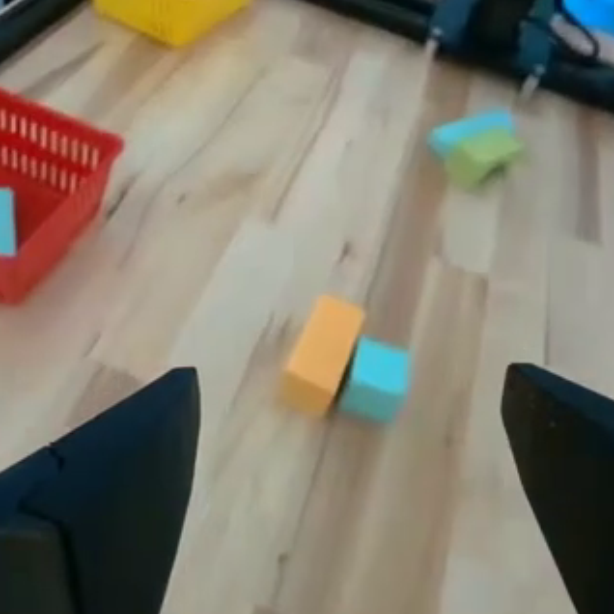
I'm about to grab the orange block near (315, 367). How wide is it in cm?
2.9 centimeters.
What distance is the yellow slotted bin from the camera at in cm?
52.0 centimeters.
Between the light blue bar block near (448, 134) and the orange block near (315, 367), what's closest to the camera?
The orange block.
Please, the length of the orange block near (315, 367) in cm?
6.7 centimeters.
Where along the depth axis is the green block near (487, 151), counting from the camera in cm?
49.8 centimeters.
